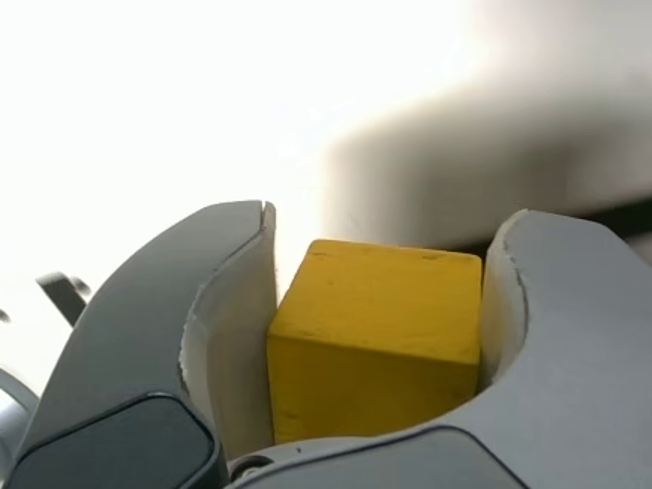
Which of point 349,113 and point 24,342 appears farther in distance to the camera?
point 24,342

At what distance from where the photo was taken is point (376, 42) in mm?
197

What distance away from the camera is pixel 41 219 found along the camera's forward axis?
266 mm

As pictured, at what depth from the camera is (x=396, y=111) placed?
0.208 m

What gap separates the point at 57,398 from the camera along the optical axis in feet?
0.239

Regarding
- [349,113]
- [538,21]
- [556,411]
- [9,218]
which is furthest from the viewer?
[9,218]

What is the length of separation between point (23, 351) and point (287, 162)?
0.207m

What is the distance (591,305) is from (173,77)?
180 mm

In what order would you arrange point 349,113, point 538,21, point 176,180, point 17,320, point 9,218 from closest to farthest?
point 538,21
point 349,113
point 176,180
point 9,218
point 17,320

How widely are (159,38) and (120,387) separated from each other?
6.66 inches

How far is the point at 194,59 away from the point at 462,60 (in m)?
0.094

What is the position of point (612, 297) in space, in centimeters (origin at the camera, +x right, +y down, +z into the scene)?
(3.8, 0.7, 8.1)

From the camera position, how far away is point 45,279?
286mm

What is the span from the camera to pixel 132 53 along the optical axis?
21.5cm

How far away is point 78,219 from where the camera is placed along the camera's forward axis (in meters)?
0.261

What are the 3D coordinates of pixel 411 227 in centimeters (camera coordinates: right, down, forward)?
(3.3, -0.6, 23.0)

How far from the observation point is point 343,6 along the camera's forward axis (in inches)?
7.61

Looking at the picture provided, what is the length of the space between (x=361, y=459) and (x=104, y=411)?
0.033 metres

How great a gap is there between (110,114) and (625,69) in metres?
0.183

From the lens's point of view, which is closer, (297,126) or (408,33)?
(408,33)

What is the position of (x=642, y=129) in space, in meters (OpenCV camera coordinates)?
(0.100, -0.036, 0.195)

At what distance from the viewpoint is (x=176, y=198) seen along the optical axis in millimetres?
245

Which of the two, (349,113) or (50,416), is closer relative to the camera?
(50,416)
